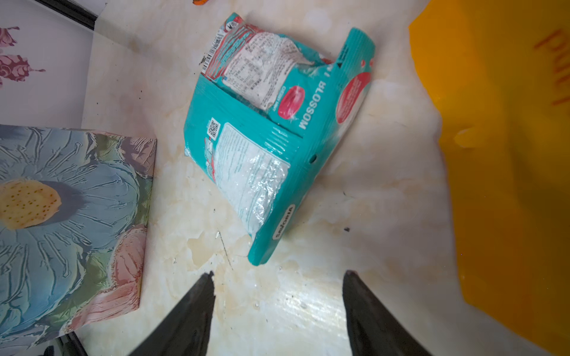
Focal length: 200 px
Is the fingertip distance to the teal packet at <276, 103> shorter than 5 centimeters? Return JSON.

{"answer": false}

